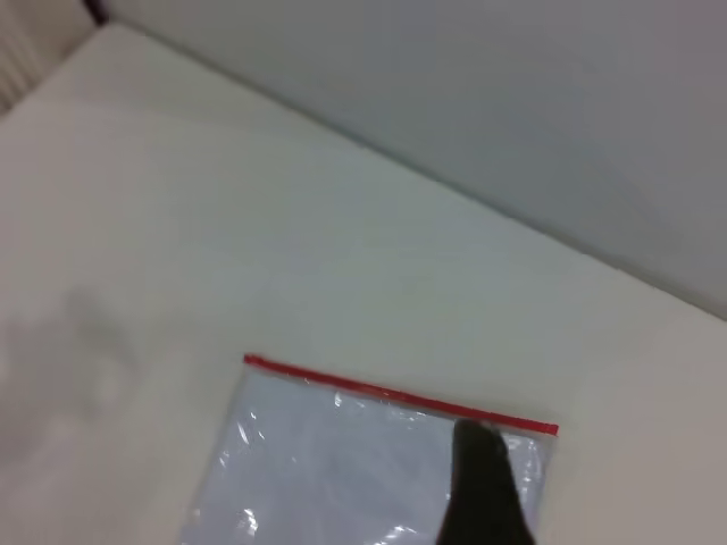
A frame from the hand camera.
If you measured straight from the zipper at 397,395 to point 244,187 with a ruler, what would you get? Report lengths in cm. Leave out the unit.

31.8

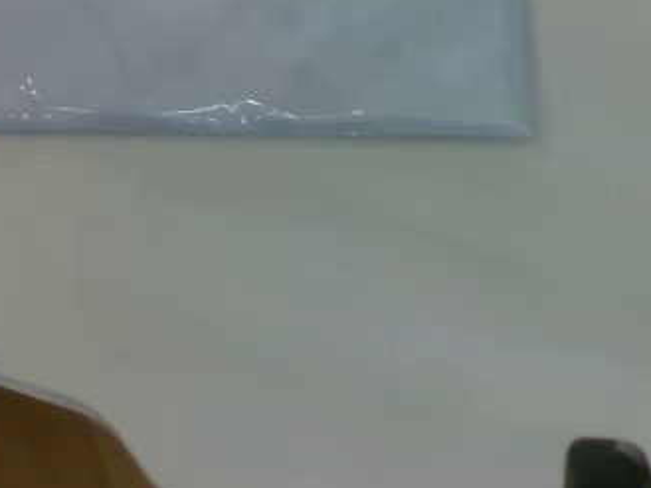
If you measured straight from point 279,305 to point 388,263 with a ruler, what would you get? Report lengths in cm. Leave out the unit.

4.6

